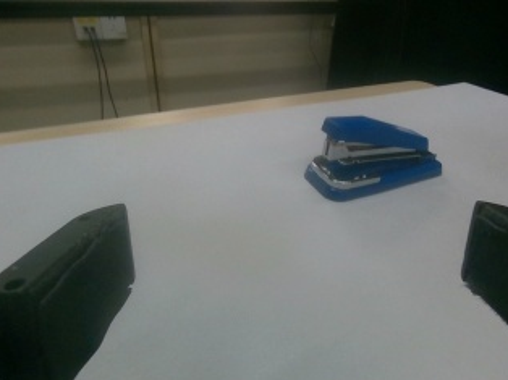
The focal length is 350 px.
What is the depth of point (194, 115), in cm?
50.8
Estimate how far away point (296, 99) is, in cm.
59.3
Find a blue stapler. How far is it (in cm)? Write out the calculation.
Position in the image: (377, 157)
Edge pixels: (372, 118), (372, 193)
Span in pixels = 193 − 118 = 75 px
True span ≈ 6.5 cm
Distance from the camera = focal length × true span / span in pixels = 350 × 6.5 / 75 = 30.3 cm
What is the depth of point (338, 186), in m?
0.30
